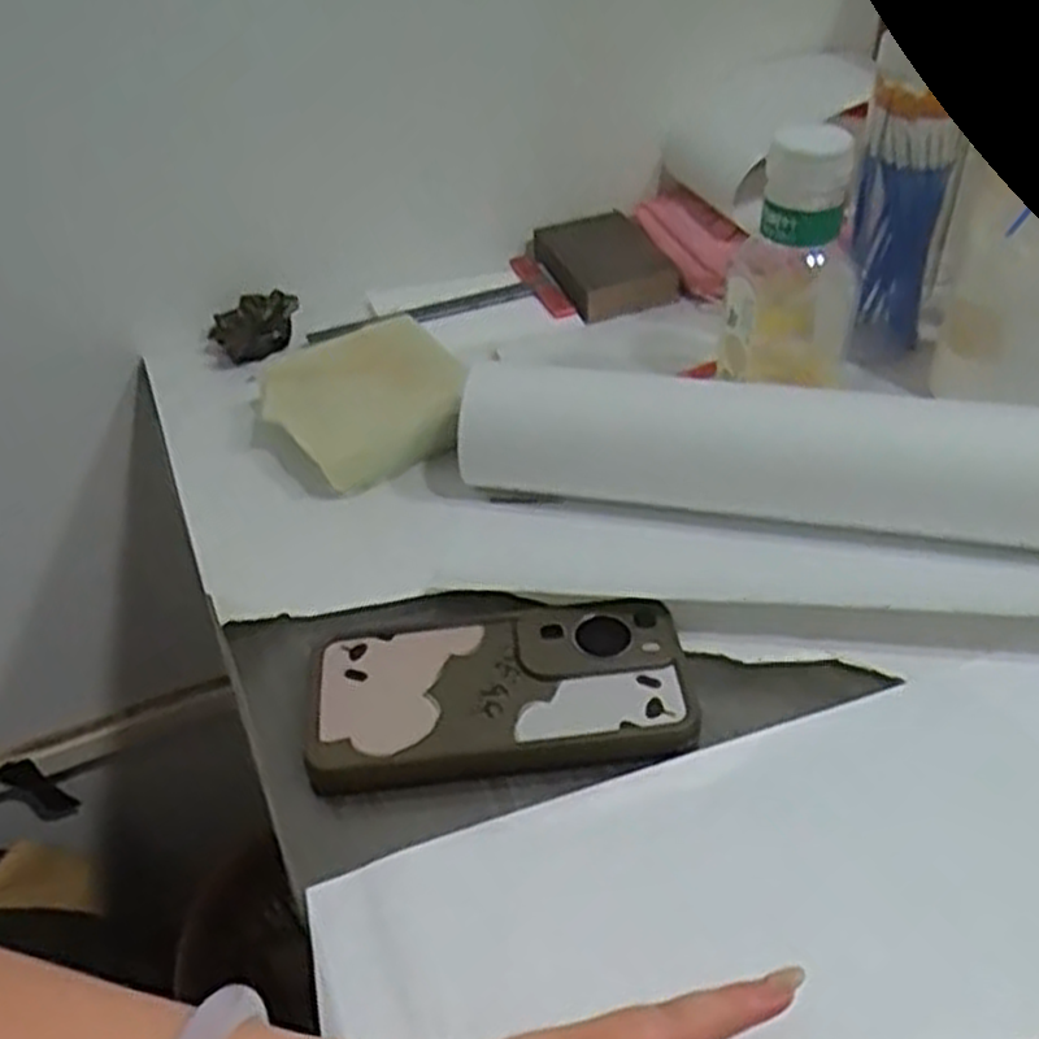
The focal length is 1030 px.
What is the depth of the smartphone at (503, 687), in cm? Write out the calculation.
Edge pixels: (306, 725), (687, 679)
Physical size parallel to the image plane ~ 16.5 cm
Size in the image = sqrt((687 - 306)**2 + (725 - 679)**2) = 384 px
Distance = focal length * physical size / size in the image = 1030 * 16.5 / 384 = 44.3 cm
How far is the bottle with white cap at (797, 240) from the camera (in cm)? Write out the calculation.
Edge pixels: (812, 122), (780, 384)
Physical size parallel to the image plane ~ 14.2 cm
Size in the image = sqrt((812 - 780)**2 + (384 - 122)**2) = 264 px
Distance = focal length * physical size / size in the image = 1030 * 14.2 / 264 = 55.4 cm
